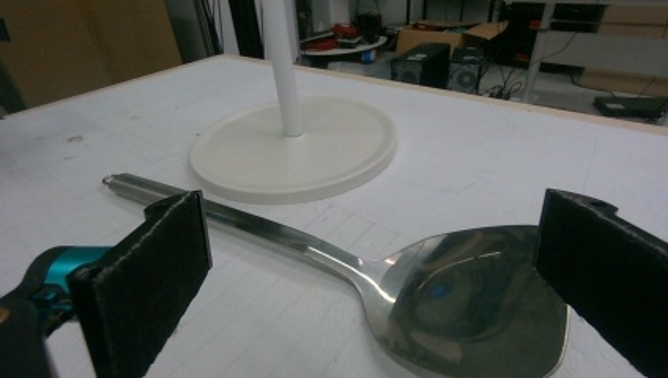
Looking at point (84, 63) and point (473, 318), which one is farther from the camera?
point (84, 63)

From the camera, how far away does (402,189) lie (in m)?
0.278

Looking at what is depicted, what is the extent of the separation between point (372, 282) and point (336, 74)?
420 mm

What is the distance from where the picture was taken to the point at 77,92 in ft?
5.364

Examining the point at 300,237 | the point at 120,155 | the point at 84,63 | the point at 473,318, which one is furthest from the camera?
the point at 84,63

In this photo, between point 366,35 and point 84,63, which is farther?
point 366,35

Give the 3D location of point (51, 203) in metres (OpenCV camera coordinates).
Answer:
(-0.247, 0.014, 0.297)

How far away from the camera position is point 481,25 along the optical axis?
245.4 centimetres

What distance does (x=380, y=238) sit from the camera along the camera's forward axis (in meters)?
0.234

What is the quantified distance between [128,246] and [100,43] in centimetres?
202.4

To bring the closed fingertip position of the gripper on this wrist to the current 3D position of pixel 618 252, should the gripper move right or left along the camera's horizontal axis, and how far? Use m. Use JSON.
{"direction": "right", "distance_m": 0.046}

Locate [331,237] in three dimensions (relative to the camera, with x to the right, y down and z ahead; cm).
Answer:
(-0.2, 3.4, 23.8)

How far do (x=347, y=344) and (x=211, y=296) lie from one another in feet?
0.283

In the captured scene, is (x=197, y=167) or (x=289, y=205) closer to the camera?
(x=289, y=205)

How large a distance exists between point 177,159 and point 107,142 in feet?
0.386

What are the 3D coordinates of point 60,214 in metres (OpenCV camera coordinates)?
(-0.227, 0.022, 0.282)

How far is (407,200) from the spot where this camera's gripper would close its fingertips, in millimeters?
161

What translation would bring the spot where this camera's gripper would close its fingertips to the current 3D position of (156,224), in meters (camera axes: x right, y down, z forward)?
(-0.044, 0.001, -0.044)

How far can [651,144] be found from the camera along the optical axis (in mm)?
312

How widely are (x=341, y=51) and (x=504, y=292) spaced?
289.2 cm

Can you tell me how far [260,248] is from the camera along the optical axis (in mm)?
235

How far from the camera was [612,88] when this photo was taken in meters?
1.936

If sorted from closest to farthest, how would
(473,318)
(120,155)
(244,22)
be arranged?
(473,318) < (120,155) < (244,22)

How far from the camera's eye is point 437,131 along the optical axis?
0.360 m

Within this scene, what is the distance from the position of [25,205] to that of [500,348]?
14.96 inches

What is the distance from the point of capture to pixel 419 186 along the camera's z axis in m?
0.281

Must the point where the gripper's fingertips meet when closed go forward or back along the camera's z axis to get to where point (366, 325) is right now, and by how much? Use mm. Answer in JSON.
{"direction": "forward", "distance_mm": 69}
